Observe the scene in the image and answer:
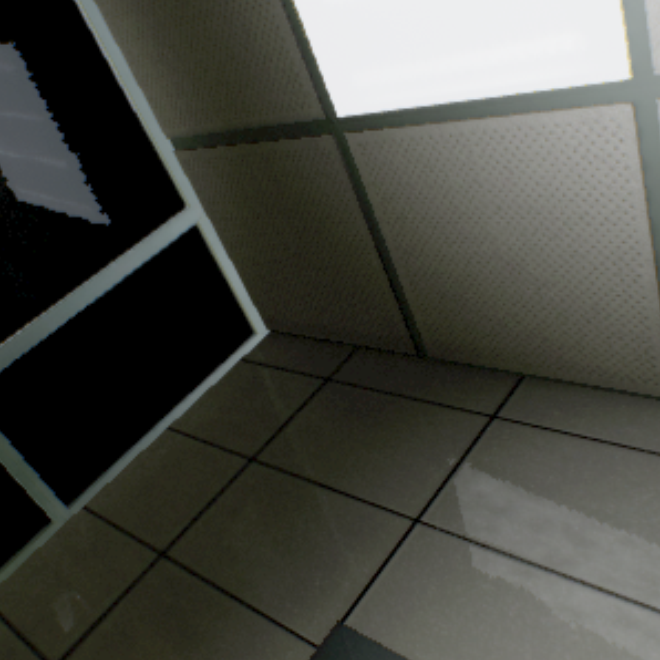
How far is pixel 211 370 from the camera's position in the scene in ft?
11.0

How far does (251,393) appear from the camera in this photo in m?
3.15

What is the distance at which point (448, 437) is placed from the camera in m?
2.44

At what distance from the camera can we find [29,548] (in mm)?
2780

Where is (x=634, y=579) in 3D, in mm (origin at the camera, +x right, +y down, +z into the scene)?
(777, 638, 1756)

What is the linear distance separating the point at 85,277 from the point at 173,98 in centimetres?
79

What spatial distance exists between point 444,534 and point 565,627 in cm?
47

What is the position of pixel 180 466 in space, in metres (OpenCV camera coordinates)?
(-0.61, 0.57, 2.90)

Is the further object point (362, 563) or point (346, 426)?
point (346, 426)

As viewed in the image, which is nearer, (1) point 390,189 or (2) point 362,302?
(1) point 390,189

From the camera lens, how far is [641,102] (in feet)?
5.55

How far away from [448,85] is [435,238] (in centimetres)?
54

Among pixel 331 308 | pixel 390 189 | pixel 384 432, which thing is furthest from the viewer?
pixel 331 308

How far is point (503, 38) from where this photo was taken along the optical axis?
1799 mm

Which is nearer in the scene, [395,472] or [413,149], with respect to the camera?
[413,149]

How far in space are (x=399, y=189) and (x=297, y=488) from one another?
1098mm

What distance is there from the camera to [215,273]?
130 inches

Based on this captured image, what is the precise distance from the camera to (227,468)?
277cm

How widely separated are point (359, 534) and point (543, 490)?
23.2 inches

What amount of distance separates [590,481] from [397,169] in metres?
1.13

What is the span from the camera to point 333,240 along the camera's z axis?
2.74 m

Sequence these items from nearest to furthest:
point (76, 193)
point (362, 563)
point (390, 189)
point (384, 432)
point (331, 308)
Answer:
1. point (362, 563)
2. point (390, 189)
3. point (384, 432)
4. point (76, 193)
5. point (331, 308)

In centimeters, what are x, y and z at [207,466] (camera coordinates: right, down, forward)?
(-49, 56, 283)
